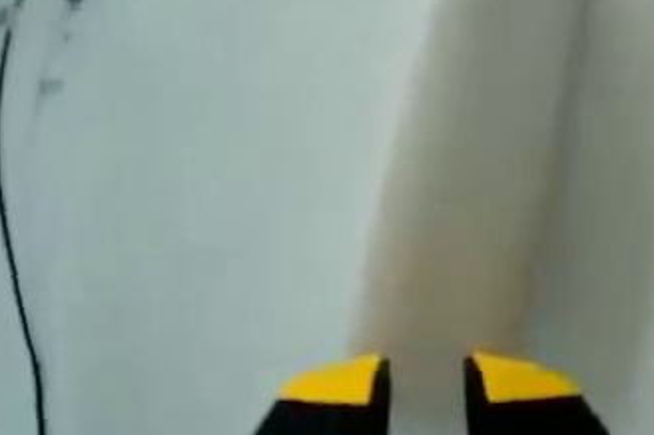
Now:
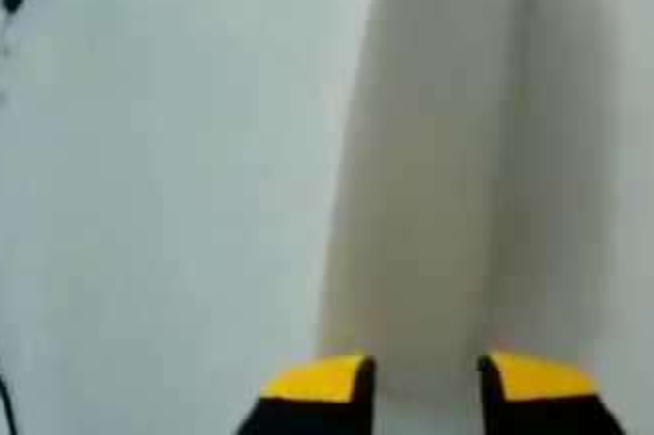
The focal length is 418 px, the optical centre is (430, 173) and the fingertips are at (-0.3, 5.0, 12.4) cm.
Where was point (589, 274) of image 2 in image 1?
[635, 297]
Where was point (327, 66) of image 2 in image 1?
[383, 77]
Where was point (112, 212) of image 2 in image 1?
[159, 204]
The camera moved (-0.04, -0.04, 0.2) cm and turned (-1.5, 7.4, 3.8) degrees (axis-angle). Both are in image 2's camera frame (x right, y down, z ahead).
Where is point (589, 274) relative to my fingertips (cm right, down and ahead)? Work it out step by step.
Match in image 1: (635, 297)
Lens distortion: too large to triangulate
Estimated depth ≈ 14.8 cm
Right of the camera ≈ 6.0 cm
Down from the camera ≈ 3.9 cm
Offset = (right, down, depth) - fingertips = (6.0, 3.9, 14.8) - (-0.3, 5.0, 12.4) = (6.3, -1.1, 2.4) cm
Between the fingers? no
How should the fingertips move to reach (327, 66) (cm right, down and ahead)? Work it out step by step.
Match in image 1: (383, 77)
Lens distortion: small
With the camera's turn undone = (383, 77) rotated by (1.5, -7.4, -3.8) degrees = (320, 68)
Disparity in x = 320 - 327 = -7 px, too small to triangulate
Estimated depth ≈ 16.2 cm
Right of the camera ≈ -4.2 cm
Down from the camera ≈ -4.3 cm
Offset = (right, down, depth) - fingertips = (-4.2, -4.3, 16.2) - (-0.3, 5.0, 12.4) = (-3.9, -9.3, 3.8) cm
Between the fingers? no
